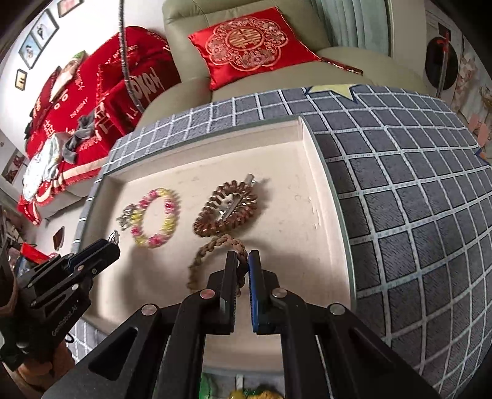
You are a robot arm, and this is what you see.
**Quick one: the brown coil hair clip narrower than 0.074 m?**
yep

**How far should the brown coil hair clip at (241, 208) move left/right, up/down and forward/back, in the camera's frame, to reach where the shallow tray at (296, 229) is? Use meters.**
right: 0.04 m, then down: 0.02 m, then back: 0.01 m

